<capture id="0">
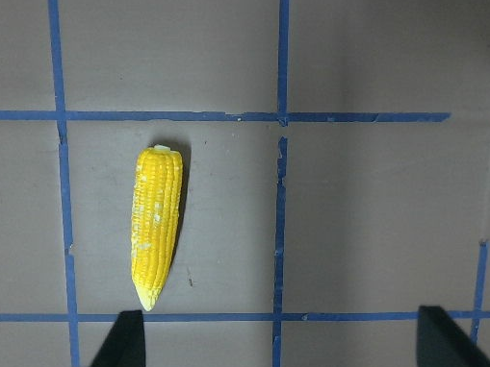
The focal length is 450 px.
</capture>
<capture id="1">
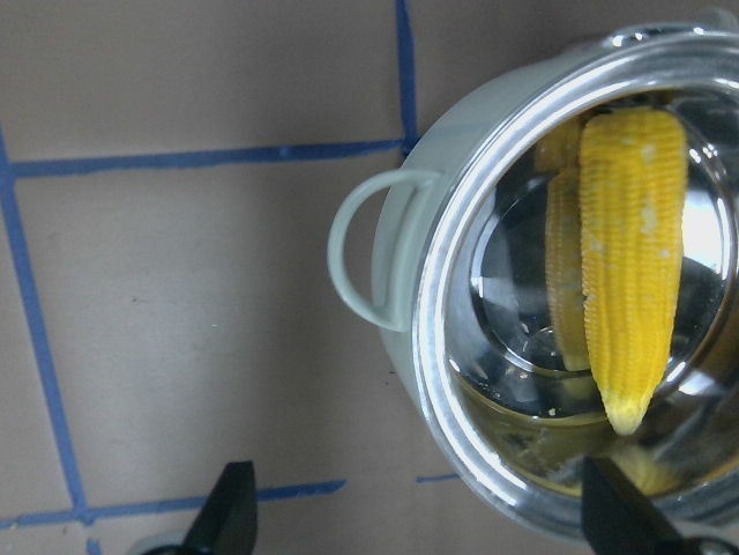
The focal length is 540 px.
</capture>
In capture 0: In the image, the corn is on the left.
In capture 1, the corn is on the right.
